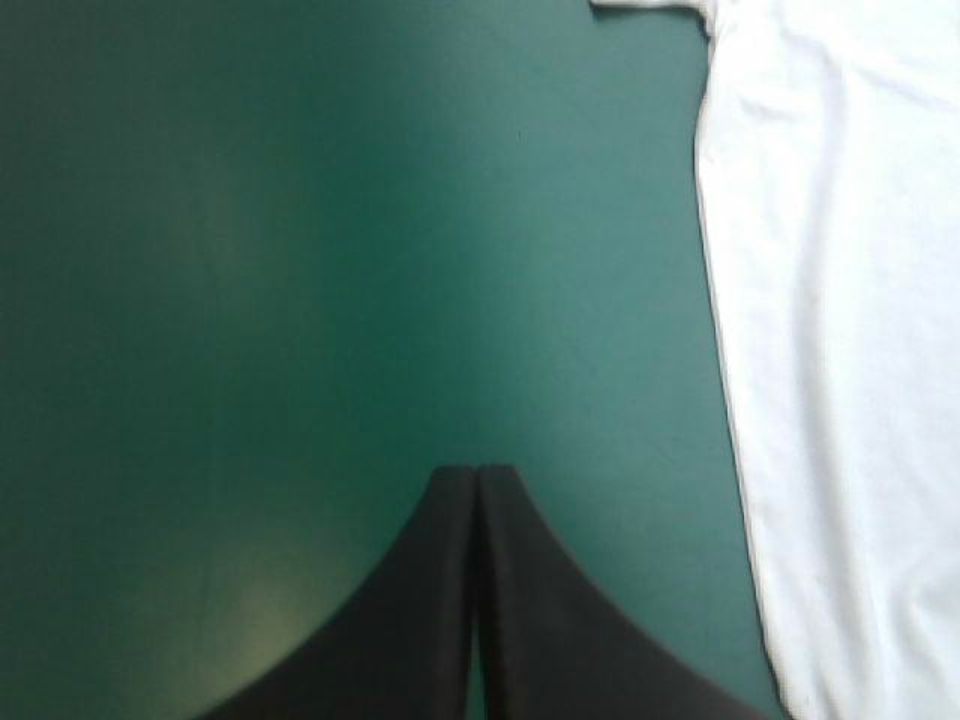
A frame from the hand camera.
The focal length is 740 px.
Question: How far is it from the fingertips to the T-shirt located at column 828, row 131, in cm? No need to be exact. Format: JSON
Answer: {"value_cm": 36}

